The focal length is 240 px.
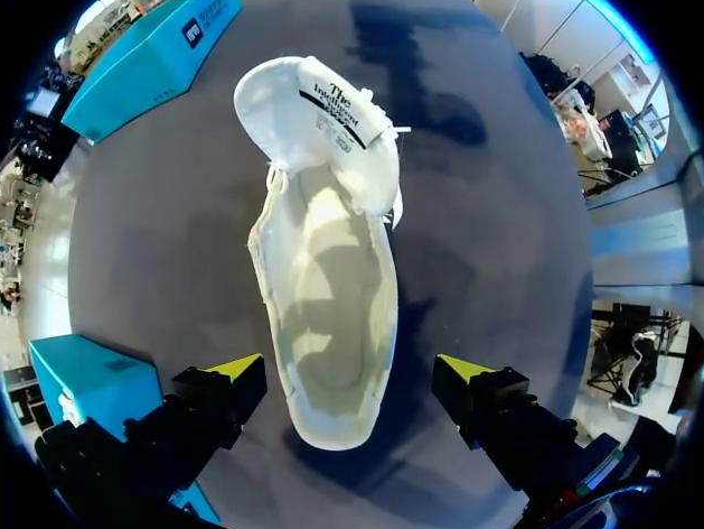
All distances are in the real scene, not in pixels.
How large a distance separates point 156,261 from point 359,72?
35.3 cm

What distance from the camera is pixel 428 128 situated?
23.3 centimetres

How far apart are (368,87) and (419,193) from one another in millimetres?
156

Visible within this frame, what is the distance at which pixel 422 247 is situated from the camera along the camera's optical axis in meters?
0.223

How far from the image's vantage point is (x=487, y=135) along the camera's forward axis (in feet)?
0.774

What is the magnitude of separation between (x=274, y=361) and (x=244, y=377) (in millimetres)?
147

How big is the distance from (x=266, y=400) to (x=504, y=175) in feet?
1.230

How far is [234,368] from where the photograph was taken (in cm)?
7.9

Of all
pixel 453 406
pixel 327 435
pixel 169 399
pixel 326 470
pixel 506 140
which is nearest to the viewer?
pixel 169 399

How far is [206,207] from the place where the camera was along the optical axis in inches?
8.69

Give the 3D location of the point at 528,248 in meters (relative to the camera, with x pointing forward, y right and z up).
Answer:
(0.227, 0.213, 0.021)

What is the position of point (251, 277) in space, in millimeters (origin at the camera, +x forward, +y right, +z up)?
(217, -98, -12)

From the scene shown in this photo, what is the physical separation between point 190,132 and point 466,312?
404 millimetres

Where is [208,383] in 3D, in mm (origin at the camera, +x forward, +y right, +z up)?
(61, -48, -40)

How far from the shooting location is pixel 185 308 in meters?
0.212

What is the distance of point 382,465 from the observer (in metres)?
0.204

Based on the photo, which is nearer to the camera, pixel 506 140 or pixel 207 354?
pixel 207 354

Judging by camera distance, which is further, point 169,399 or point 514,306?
point 514,306

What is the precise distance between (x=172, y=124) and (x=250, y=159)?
178mm

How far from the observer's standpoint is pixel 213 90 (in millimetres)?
233

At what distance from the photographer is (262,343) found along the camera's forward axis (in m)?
0.213

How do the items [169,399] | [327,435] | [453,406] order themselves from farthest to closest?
[327,435] → [453,406] → [169,399]
